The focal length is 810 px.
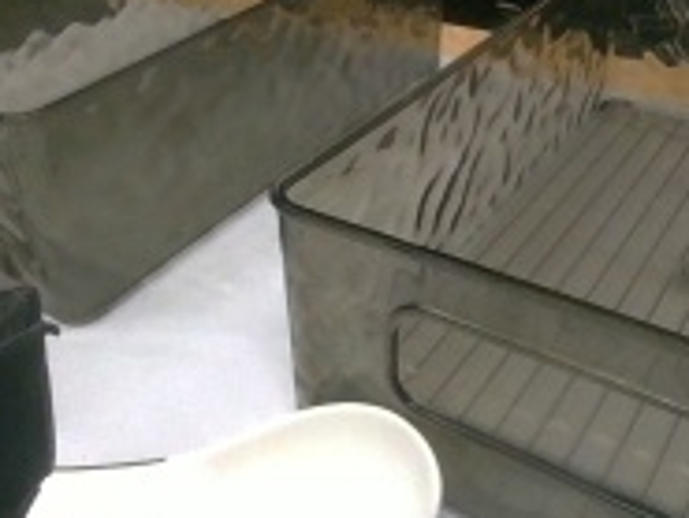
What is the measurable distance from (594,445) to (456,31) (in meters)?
0.350

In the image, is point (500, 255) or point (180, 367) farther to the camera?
point (500, 255)

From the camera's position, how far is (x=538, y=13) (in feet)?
0.940

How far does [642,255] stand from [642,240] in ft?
0.034

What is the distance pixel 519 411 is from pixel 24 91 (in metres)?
0.292

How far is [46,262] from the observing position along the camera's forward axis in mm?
253

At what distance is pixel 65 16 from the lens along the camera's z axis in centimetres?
40.2

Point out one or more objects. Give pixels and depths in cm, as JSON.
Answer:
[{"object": "white spoon", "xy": [288, 497], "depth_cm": 19.1}]

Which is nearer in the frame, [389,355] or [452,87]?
[389,355]

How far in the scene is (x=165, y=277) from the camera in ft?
0.952

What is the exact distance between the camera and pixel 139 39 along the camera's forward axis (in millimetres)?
447

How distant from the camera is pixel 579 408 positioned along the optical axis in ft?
0.746

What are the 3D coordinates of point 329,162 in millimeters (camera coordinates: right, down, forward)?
(-3, -24, 199)

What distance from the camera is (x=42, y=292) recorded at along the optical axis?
26.3cm

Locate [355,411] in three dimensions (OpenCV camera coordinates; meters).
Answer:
(0.003, 0.036, 0.193)

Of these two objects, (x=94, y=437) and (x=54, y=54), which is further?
(x=54, y=54)

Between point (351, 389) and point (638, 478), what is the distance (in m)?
0.079

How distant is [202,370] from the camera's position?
9.83 inches
